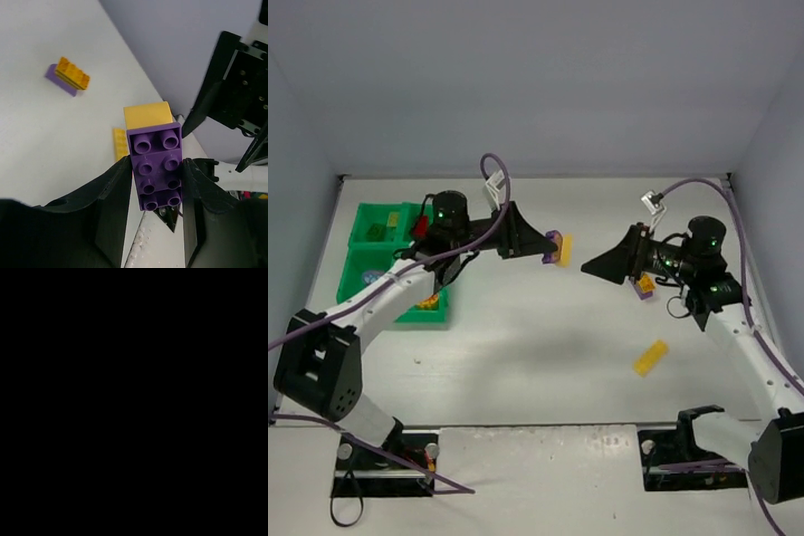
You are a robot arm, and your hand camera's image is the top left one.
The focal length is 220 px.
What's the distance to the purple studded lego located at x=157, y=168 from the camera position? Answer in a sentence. The purple studded lego located at x=157, y=168 sits about 0.132 m away.
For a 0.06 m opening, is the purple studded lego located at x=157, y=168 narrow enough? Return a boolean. True
